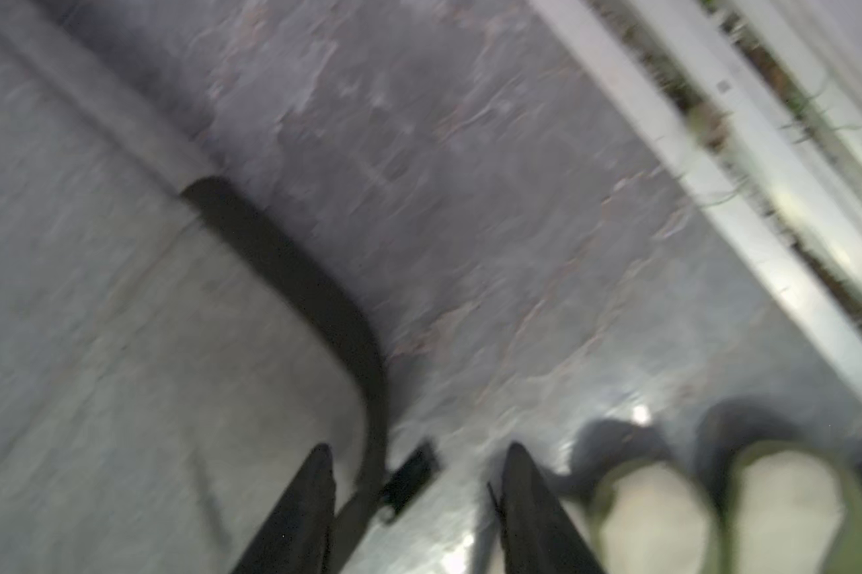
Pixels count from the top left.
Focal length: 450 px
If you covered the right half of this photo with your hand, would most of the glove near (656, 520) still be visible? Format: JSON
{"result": "no"}
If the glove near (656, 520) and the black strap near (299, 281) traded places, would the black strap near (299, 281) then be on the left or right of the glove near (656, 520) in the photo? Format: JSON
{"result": "right"}
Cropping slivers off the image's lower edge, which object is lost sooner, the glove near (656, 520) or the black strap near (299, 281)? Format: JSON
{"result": "the glove"}
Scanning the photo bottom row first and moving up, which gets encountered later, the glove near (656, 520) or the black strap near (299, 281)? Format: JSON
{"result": "the black strap"}
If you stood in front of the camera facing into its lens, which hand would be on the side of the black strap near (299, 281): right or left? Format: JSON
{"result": "right"}
